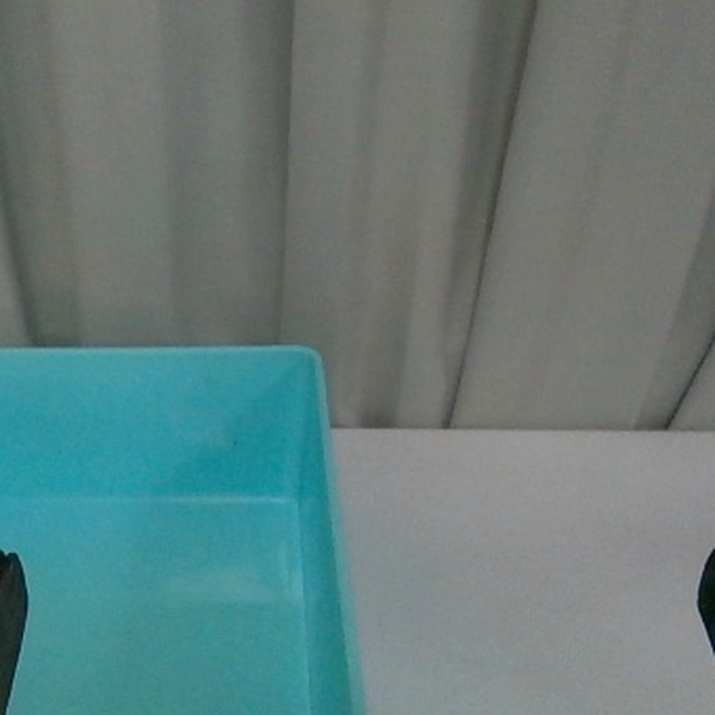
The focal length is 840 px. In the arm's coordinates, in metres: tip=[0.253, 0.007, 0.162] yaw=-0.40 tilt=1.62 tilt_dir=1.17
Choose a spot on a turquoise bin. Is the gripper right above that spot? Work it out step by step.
Turquoise bin: pixel (329, 497)
Where the gripper would land: below the picture
Gap right in the picture ≈ 0.017 m
Gap up in the picture ≈ 0.214 m
Picture right, in the arm's axes = (cos(yaw), sin(yaw)) = (cos(-0.40), sin(-0.40)) = (0.921, -0.389)
Picture up, in the arm's axes = (-sin(yaw), cos(yaw)) = (0.389, 0.921)
Move = gap right * picture right + gap up * picture up = 0.017 * (0.921, -0.389) + 0.214 * (0.389, 0.921) = (0.099, 0.190) m
Target = tip + move = (0.253, 0.007) + (0.099, 0.190) = (0.352, 0.197) m
Distance to move = sqrt(0.099^2 + 0.190^2) = 0.214 m
Lined up (within 0.02 m)? 0.214 >= 0.02, so no
